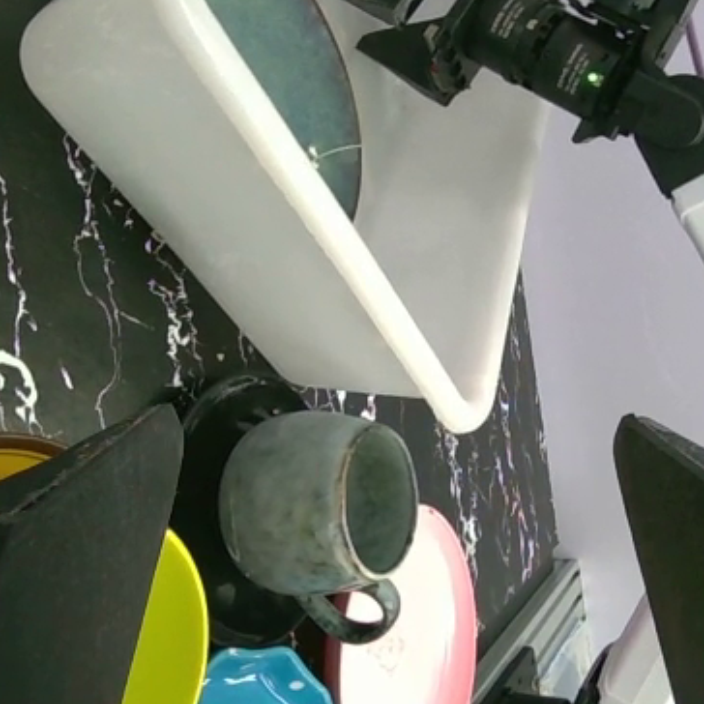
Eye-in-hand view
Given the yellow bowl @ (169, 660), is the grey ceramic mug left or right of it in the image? Right.
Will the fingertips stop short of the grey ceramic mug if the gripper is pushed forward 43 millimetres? Yes.
